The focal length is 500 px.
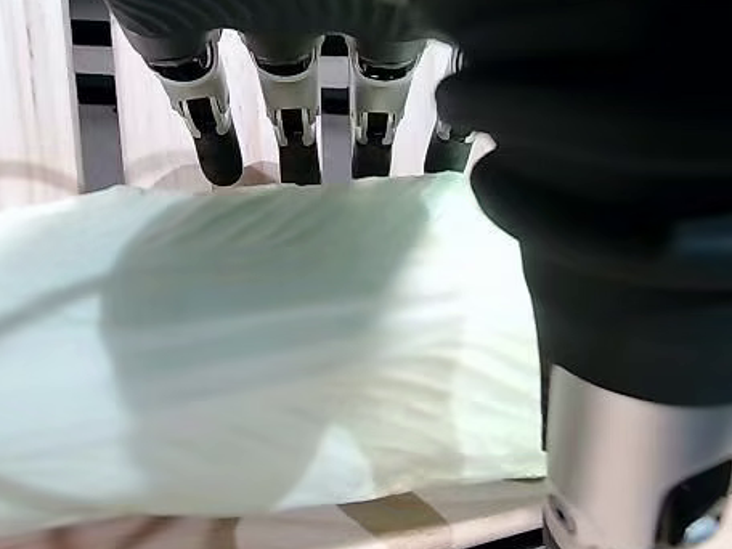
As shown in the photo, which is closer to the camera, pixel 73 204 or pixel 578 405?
pixel 578 405

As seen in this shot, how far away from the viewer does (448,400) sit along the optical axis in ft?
0.323

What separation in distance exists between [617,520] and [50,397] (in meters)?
0.089

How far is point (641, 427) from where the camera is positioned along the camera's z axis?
0.062 metres

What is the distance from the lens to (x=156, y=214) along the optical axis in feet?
0.341

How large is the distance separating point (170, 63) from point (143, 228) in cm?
3.8

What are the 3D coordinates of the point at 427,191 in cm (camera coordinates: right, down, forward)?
(1.4, -1.9, 11.8)

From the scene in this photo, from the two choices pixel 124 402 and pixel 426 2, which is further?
pixel 124 402

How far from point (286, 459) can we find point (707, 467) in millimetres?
63

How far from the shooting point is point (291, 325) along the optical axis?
9.2 cm

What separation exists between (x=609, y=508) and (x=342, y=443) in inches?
1.74

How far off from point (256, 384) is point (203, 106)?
0.082m

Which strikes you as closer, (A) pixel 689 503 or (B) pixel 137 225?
(A) pixel 689 503

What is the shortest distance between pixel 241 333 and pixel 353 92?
8.6 cm

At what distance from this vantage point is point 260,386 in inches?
3.48

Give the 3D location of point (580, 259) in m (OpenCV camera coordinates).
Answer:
(0.023, -0.001, 0.056)

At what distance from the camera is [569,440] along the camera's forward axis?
0.225 feet

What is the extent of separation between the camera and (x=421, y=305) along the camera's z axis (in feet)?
0.322

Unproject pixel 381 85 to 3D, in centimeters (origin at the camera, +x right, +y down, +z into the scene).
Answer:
(0.4, -4.9, 13.4)

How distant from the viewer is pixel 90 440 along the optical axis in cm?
8.1

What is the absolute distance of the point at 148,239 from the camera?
0.098m
